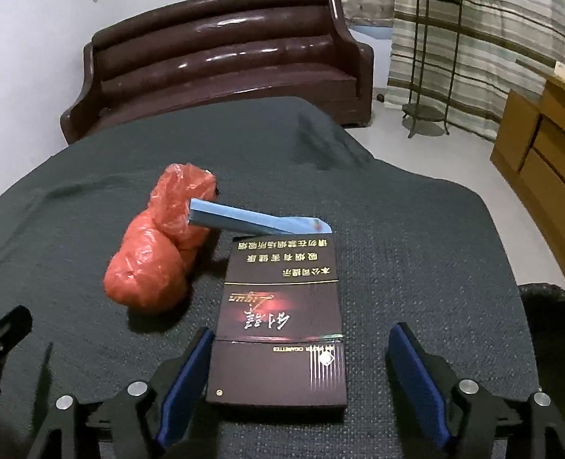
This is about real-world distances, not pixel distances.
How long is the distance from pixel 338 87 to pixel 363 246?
60.54 inches

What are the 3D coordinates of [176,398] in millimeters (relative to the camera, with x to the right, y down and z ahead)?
(-33, 49, 69)

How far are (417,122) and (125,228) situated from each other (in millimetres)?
1814

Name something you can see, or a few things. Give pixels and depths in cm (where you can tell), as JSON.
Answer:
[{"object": "dark tablecloth", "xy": [413, 249], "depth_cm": 15.4}, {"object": "dark cigarette carton", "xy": [281, 317], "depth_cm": 10.9}, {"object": "crumpled red plastic bag", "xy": [160, 249], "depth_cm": 13.0}, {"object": "light blue tube", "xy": [252, 221], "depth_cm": 13.8}, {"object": "plant stand", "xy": [430, 43]}]

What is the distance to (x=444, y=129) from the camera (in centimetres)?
156.2

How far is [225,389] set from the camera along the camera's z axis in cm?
9.0

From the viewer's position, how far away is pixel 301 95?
145.0 cm

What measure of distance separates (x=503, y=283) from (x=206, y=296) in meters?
0.175

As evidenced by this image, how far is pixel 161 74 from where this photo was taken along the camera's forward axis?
1556mm

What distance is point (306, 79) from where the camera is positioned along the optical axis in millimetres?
1421

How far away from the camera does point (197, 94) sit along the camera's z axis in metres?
1.409

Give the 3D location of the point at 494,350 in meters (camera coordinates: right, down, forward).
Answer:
(0.105, 0.058, 0.101)

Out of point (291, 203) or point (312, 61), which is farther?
point (312, 61)

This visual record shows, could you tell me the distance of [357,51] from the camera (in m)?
1.322

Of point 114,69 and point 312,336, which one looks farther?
point 114,69

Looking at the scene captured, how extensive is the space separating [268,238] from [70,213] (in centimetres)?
23.3

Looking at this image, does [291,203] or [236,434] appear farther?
[291,203]

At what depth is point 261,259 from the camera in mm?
132
